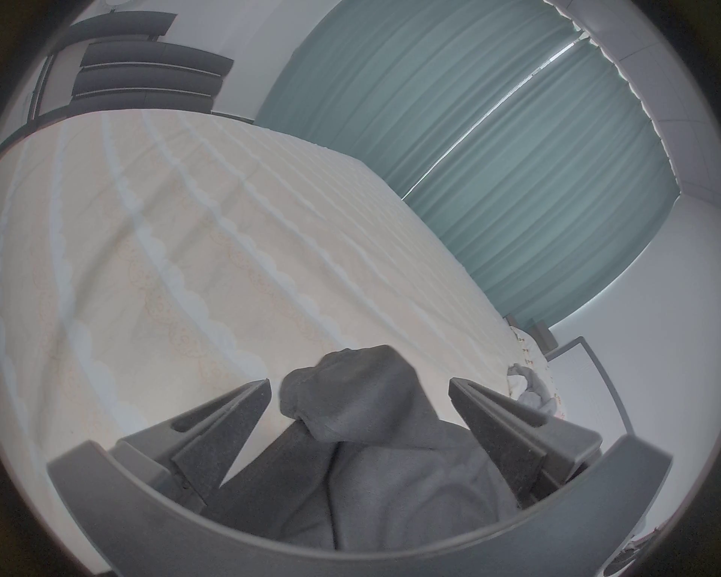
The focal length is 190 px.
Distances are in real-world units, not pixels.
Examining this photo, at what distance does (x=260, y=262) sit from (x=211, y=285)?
0.171ft

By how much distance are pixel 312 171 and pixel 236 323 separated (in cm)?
41.5

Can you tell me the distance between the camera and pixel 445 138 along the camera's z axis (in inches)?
40.53

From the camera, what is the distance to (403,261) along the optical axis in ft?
1.31

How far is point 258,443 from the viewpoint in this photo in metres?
0.09

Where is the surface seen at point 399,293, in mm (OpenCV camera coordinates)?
(62, 8, 302)

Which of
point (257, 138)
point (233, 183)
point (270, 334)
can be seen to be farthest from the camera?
point (257, 138)

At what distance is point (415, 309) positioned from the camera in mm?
306

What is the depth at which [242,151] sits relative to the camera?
26.4 cm

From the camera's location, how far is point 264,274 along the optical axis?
0.16m

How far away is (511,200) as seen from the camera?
1042 mm

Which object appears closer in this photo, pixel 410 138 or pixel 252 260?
pixel 252 260

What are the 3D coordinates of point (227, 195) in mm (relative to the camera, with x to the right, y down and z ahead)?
(-154, -108, 185)

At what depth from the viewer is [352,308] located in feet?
0.69

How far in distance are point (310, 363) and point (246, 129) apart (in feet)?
1.72

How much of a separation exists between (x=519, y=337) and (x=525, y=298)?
458mm

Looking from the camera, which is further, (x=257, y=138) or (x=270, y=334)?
(x=257, y=138)

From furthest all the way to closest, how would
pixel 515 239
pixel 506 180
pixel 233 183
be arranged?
pixel 515 239 > pixel 506 180 > pixel 233 183

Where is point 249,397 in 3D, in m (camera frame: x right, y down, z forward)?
(-0.048, 0.048, 0.071)

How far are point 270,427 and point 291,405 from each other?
0.064ft

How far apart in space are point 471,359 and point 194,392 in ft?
1.39

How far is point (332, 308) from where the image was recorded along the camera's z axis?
0.19 m

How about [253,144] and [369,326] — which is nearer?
[369,326]
